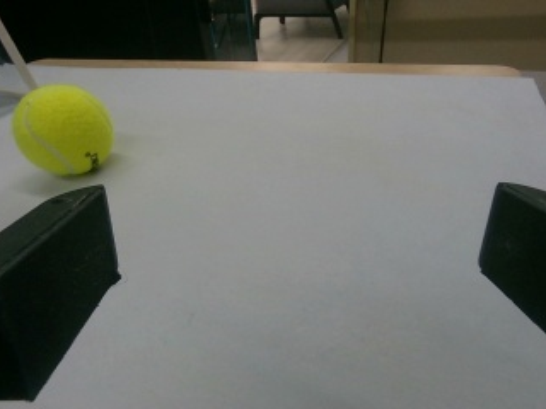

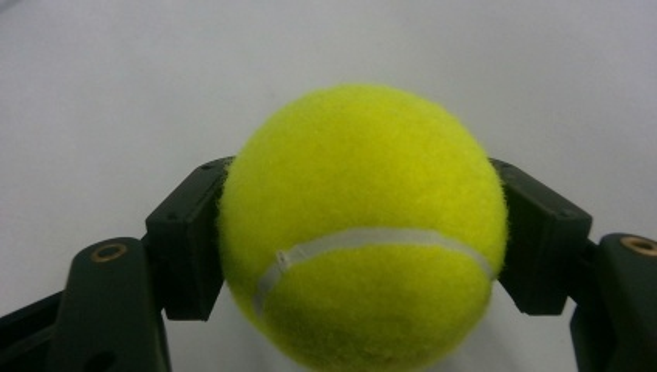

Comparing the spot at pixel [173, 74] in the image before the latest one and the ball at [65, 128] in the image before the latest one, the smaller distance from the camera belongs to the ball at [65, 128] in the image before the latest one.
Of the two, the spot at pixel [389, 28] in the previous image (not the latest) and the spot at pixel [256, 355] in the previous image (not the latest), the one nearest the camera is the spot at pixel [256, 355] in the previous image (not the latest).
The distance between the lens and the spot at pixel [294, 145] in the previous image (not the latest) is 28.9 cm.
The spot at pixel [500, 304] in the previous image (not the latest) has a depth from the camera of 15.7 cm.
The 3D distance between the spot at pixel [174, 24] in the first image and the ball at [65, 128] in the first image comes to 137.5 cm.
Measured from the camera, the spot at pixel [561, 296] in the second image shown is 7.7 cm away.
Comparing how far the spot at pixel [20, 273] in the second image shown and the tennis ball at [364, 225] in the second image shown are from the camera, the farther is the spot at pixel [20, 273] in the second image shown.
